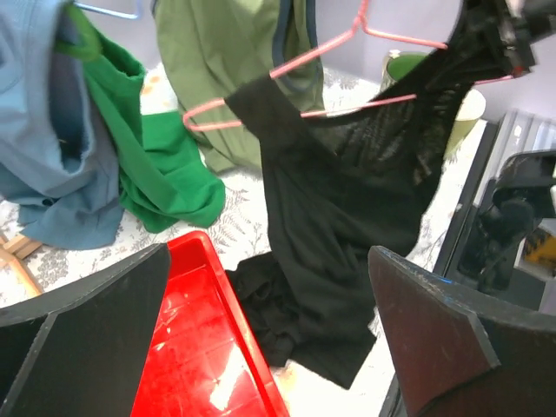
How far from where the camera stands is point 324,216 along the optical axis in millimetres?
438

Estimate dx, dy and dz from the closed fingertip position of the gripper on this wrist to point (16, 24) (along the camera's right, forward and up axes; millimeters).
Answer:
(-199, 116, 165)

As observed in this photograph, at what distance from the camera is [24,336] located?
6.4cm

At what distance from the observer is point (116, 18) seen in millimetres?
686

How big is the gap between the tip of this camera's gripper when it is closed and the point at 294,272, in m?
0.266

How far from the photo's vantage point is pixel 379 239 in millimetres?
459

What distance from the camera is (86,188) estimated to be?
1.763ft

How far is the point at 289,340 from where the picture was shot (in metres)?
0.440

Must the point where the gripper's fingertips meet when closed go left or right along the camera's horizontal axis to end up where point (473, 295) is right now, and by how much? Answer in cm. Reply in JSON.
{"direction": "right", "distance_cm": 5.5}

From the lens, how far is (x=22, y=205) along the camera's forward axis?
56.5cm

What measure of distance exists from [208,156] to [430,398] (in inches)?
22.07

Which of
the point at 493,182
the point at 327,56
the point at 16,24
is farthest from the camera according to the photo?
the point at 327,56

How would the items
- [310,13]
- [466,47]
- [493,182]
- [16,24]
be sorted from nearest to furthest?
[16,24] → [466,47] → [310,13] → [493,182]

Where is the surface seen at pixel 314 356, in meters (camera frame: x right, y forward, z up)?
(0.058, 0.446, -0.191)

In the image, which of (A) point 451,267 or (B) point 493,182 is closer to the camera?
(A) point 451,267

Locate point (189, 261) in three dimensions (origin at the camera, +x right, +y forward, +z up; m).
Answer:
(-0.119, 0.499, -0.074)

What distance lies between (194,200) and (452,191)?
44.0cm

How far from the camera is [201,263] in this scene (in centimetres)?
51.4

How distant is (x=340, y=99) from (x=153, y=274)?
26.16 inches

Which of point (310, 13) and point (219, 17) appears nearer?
point (310, 13)

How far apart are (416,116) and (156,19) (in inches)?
18.92

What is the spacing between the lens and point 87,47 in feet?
0.969

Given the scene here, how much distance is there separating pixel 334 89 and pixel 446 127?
356mm

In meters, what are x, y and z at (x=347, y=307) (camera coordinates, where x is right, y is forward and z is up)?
(0.091, 0.410, -0.115)

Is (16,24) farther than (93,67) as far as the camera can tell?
No

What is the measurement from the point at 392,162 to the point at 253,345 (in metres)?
0.289

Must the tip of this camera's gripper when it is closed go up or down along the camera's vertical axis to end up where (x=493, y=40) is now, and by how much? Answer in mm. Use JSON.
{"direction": "up", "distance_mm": 166}
